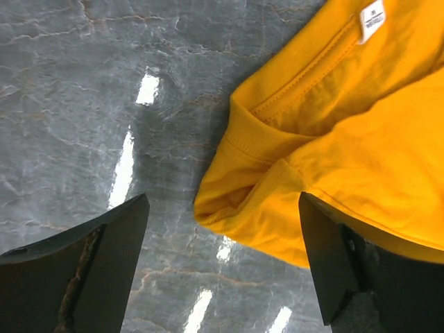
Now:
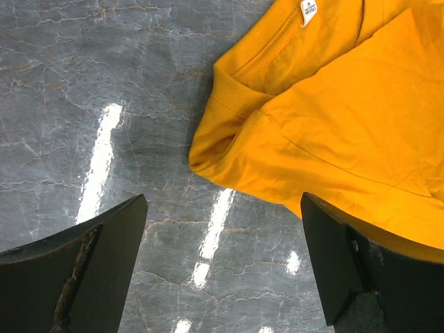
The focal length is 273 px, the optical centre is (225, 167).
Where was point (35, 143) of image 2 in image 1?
[17, 181]
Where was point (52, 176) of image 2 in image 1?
[37, 217]
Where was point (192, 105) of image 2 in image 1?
[202, 142]
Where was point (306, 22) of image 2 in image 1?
[365, 37]
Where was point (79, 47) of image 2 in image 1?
[62, 70]
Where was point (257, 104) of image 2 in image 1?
[284, 148]
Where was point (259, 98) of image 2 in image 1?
[288, 141]
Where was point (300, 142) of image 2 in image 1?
[337, 194]
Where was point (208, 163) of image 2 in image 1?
[216, 217]
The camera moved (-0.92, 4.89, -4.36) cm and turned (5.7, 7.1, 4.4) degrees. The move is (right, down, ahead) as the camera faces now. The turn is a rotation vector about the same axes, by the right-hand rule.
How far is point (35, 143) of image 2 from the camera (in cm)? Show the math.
Match in image 1: (17, 181)
Lens distortion: small
With the camera's turn undone = (17, 181) rotated by (-5.7, -7.1, -4.4) degrees = (-43, 231)
Parallax in y = 231 - 143 = 88 px
Pixels from centre = 231 - 167 = 64 px
Depth = (focal length * move down - pixels from centre * move ahead) / parallax = (273 * 4.89 - 64 * (-4.36)) / 88 = (1334.97 - (-279.04)) / 88 = 1614.01 / 88 = 18.3 cm
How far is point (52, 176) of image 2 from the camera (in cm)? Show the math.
Match in image 1: (37, 217)
Lens distortion: small
With the camera's turn undone = (37, 217) rotated by (-5.7, -7.1, -4.4) degrees = (-18, 270)
Parallax in y = 270 - 176 = 94 px
Pixels from centre = 270 - 167 = 103 px
Depth = (focal length * move down - pixels from centre * move ahead) / parallax = (273 * 4.89 - 103 * (-4.36)) / 94 = (1334.97 - (-449.08)) / 94 = 1784.05 / 94 = 19.0 cm
